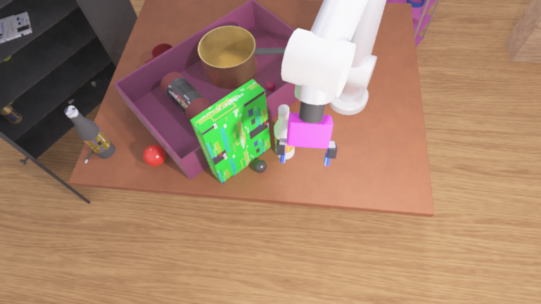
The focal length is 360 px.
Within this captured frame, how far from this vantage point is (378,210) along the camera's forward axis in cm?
107.6

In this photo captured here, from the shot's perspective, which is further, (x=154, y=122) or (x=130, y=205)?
(x=130, y=205)

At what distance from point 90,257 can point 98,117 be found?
763mm

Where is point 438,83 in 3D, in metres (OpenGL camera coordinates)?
(0.957, 0.392, -2.081)

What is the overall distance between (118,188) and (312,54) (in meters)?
0.806

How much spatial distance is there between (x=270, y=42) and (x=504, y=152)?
1.329m

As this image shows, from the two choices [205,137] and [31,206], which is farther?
[31,206]

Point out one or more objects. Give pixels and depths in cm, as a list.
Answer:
- box (234,130): 96.8 cm
- bottle (183,95): 120.3 cm
- pot (231,53): 139.8 cm

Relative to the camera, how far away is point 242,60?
1377 millimetres

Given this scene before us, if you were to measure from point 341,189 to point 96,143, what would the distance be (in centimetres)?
76.6

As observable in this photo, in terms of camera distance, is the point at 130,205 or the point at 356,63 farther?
the point at 130,205

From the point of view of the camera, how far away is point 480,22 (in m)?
2.301

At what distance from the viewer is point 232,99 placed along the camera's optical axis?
923 mm

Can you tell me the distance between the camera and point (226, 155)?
1.031 meters

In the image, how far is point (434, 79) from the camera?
6.873ft

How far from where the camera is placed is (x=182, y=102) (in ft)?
3.937

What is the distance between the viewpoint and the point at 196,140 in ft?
3.991

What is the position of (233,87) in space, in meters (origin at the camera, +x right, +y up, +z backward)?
(-0.134, 0.231, -1.311)
